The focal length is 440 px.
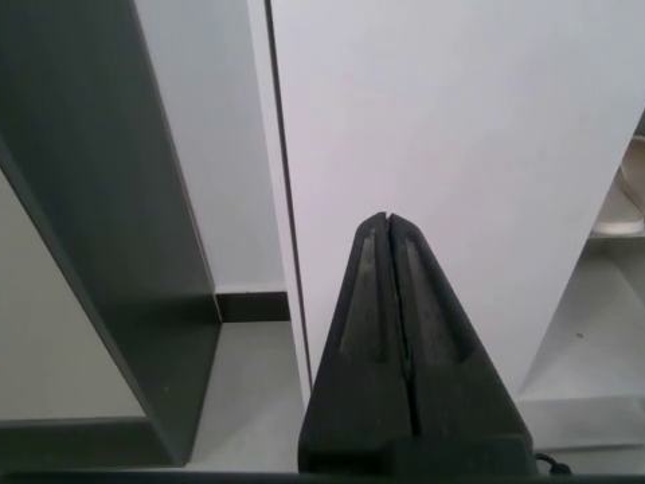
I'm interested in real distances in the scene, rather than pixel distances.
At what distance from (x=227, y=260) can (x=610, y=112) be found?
590mm

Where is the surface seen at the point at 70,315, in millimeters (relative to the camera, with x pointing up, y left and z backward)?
(-70, 237, -425)

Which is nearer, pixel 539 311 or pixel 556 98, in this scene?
pixel 556 98

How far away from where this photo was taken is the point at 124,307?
1.559 ft

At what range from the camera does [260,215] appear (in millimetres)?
686

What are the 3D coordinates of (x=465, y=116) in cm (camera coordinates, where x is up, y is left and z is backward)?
(8.7, -10.0, -29.8)

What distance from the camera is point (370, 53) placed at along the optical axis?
0.898 ft

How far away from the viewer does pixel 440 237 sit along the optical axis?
36.3 centimetres

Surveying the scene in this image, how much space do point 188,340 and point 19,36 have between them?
1.436ft

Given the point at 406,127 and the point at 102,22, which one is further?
the point at 102,22

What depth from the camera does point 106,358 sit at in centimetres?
46.7

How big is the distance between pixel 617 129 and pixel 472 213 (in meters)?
0.12

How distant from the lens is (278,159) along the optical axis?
318 millimetres

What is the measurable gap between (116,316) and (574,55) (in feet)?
1.50

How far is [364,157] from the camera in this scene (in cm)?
31.9

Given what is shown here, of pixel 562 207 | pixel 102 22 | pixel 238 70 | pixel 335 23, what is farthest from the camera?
pixel 238 70

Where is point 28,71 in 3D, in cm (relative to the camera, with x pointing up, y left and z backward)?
(12.7, 21.9, -34.3)

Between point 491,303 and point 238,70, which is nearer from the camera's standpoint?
point 491,303

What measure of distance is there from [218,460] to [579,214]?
580 millimetres

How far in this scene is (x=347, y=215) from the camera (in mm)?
352

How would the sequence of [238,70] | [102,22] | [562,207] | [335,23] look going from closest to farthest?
1. [335,23]
2. [562,207]
3. [102,22]
4. [238,70]

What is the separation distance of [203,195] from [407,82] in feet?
1.47

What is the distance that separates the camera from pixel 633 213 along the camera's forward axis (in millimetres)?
436
